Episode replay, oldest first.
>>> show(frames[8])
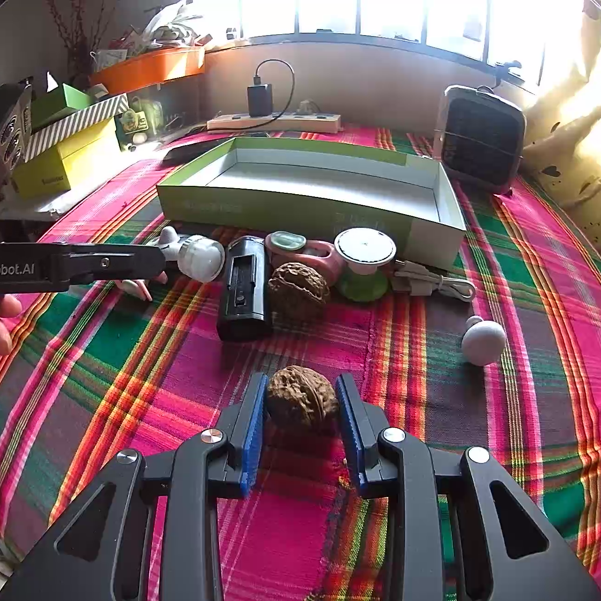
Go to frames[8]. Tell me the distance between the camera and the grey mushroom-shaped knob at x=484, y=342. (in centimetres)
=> 12.2 cm
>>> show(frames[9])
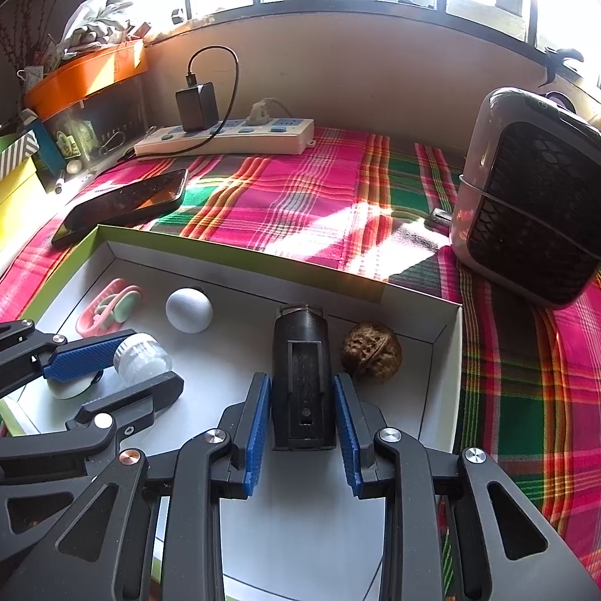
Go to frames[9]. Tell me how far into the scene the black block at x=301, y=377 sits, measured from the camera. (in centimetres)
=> 11.1 cm
